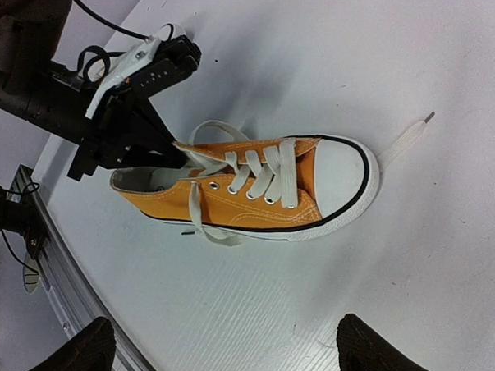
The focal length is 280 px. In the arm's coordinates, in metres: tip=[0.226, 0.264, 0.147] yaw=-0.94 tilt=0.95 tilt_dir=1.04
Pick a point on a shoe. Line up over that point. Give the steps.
Shoe: at (249, 198)
Going straight down, the gripper lands at: (316, 307)
Offset right in the picture ≈ -0.038 m
Offset up in the picture ≈ 0.089 m
Picture right, in the arm's axes = (cos(yaw), sin(yaw)) = (cos(-0.94), sin(-0.94)) = (0.590, -0.808)
Picture up, in the arm's axes = (-sin(yaw), cos(yaw)) = (0.808, 0.590)
Move = offset right × picture right + offset up × picture up = -0.038 × (0.590, -0.808) + 0.089 × (0.808, 0.590) = (0.049, 0.083) m
Goal = tip + move = (0.226, 0.264) + (0.049, 0.083) = (0.275, 0.347) m
Distance to move = √(0.049² + 0.083²) = 0.096 m
Lined up already (within 0.02 m)? 0.096 ≥ 0.02, so no
